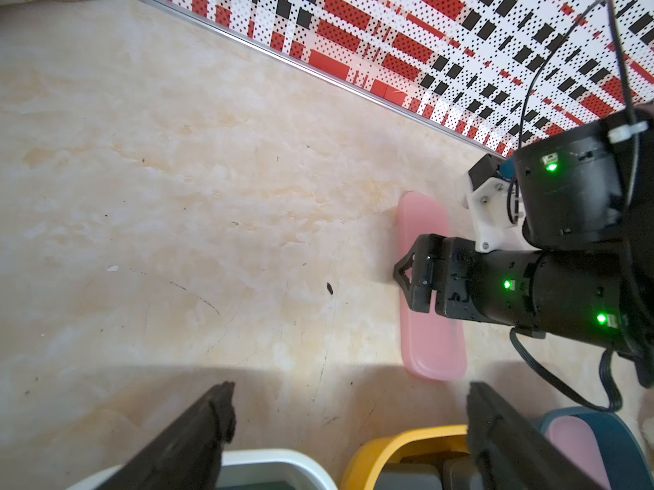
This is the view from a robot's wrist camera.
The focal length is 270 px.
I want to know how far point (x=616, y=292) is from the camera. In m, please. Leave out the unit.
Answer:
0.13
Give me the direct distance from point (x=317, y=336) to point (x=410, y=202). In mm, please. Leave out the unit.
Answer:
202
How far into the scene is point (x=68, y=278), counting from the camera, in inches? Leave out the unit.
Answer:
9
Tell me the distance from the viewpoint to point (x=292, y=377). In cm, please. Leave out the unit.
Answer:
24
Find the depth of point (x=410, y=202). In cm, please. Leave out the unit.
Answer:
36
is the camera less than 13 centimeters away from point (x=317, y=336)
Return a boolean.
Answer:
false
